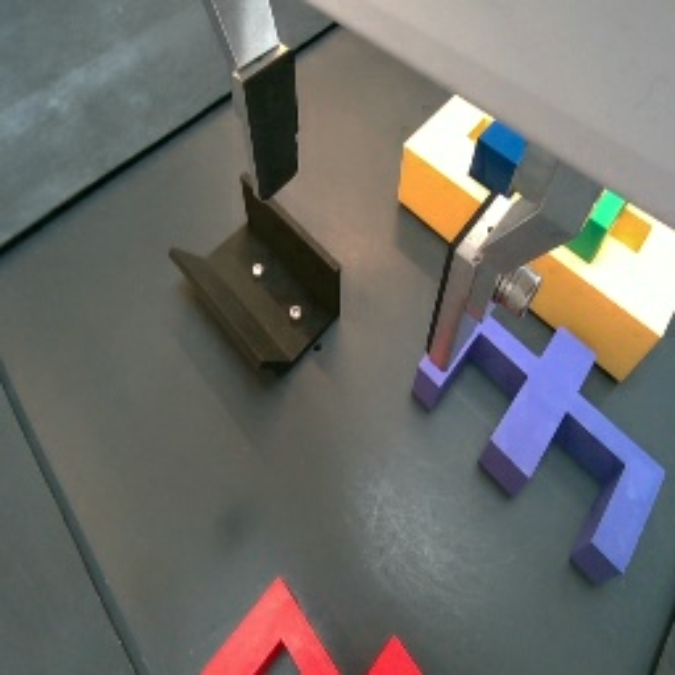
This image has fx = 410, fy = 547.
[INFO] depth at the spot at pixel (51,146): 40.4 centimeters.
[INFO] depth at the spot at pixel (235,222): 41.0 centimeters.
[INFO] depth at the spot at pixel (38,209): 39.9 centimeters.
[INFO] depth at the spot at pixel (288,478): 30.0 centimeters.
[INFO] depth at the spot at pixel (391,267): 38.3 centimeters.
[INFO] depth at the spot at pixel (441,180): 36.4 centimeters.
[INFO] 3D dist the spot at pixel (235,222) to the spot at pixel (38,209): 19.3 centimeters.
